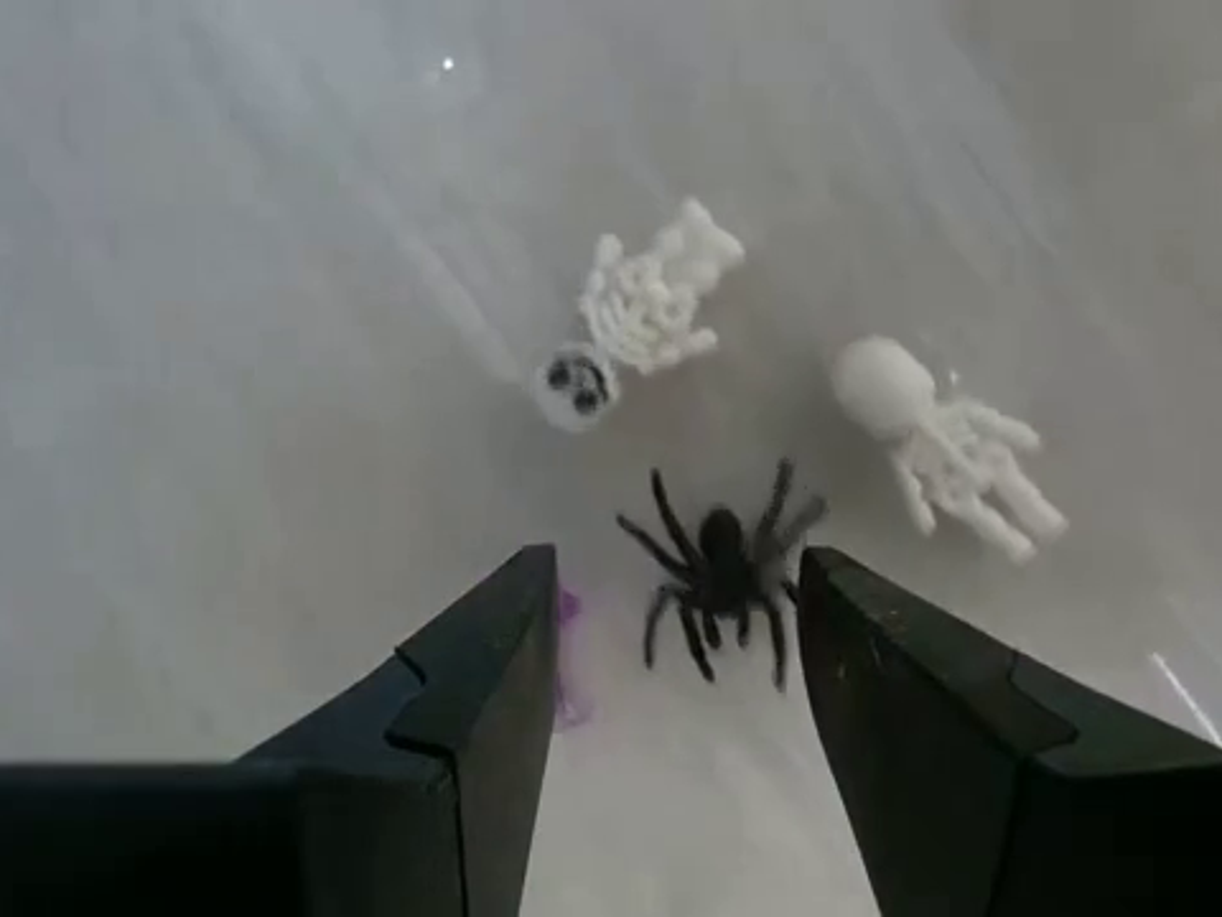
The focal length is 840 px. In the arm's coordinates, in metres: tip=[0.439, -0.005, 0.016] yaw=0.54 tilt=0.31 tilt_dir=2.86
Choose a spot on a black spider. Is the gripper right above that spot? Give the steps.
Black spider: at (719, 584)
Spot straight below the gripper: (716, 564)
Error right in the picture ≈ 0.001 m
Error up in the picture ≈ -0.003 m
Picture right, in the arm's axes = (cos(yaw), sin(yaw)) = (cos(0.54), sin(0.54)) = (0.858, 0.514)
Picture up, in the arm's axes = (-sin(yaw), cos(yaw)) = (-0.514, 0.858)
Move = error right · picture right + error up · picture up = 0.001 · (0.858, 0.514) + (-0.003) · (-0.514, 0.858) = (0.002, -0.002) m
Goal = tip + move = (0.439, -0.005) + (0.002, -0.002) = (0.441, -0.007) m
Distance to move = √(0.002² + (-0.002)²) = 0.003 m
Lined up (within 0.02 m)? 0.003 < 0.02, so yes
